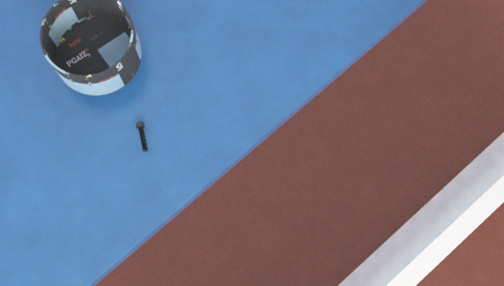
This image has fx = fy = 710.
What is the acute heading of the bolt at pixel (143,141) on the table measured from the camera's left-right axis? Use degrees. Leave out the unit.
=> 76
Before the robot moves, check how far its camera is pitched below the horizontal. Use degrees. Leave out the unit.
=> 75
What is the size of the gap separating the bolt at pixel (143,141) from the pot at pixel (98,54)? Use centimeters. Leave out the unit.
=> 6
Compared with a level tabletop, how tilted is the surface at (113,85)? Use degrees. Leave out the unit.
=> 90
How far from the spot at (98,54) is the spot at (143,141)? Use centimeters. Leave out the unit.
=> 15
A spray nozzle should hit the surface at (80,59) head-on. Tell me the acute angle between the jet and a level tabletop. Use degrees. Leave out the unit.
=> 90
